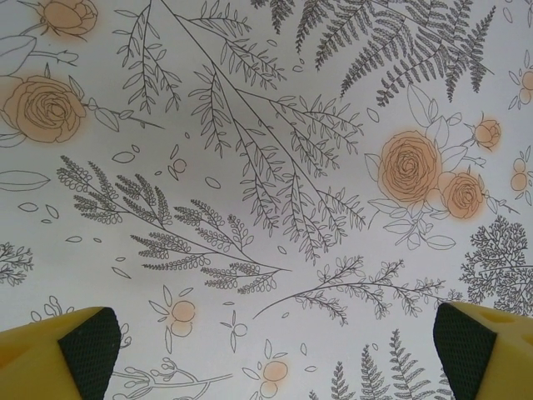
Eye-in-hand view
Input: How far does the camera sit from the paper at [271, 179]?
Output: 0.158 m
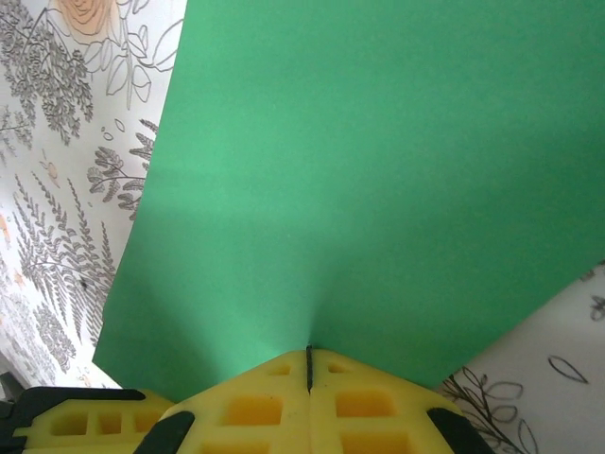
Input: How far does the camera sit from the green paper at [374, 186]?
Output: 0.070 m
